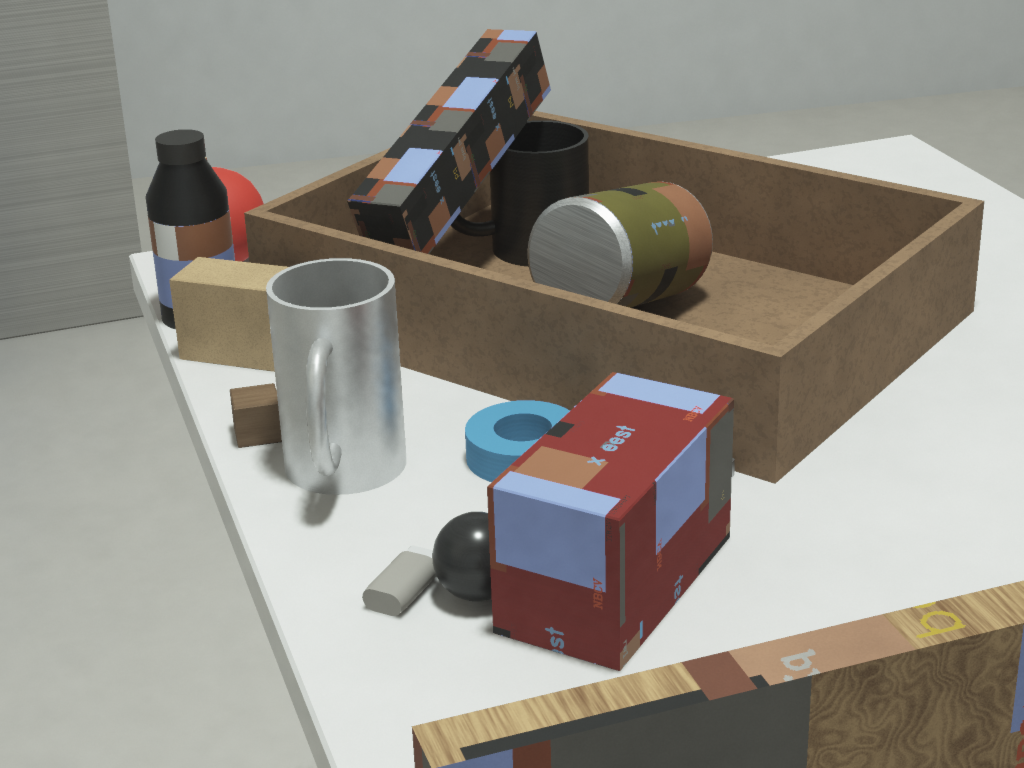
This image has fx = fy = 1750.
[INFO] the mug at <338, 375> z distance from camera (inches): 35.5
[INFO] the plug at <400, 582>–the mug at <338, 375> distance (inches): 5.0
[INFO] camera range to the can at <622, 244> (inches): 40.6
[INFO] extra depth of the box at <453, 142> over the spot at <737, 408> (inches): 6.9
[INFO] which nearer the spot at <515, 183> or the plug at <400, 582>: plug at <400, 582>
